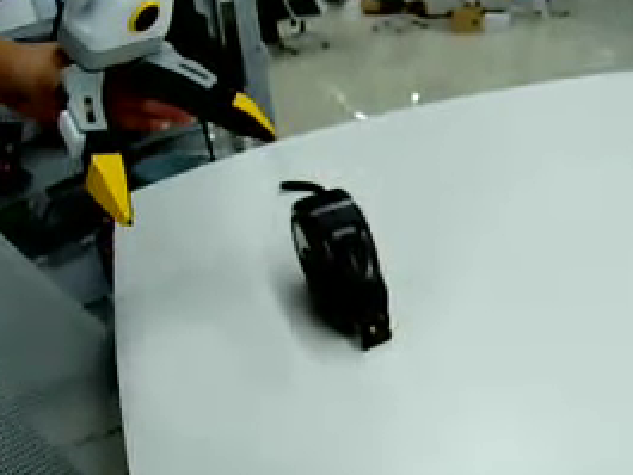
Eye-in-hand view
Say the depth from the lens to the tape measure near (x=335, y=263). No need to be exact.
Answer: 0.34m
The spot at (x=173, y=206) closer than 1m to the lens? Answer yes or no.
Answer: Yes
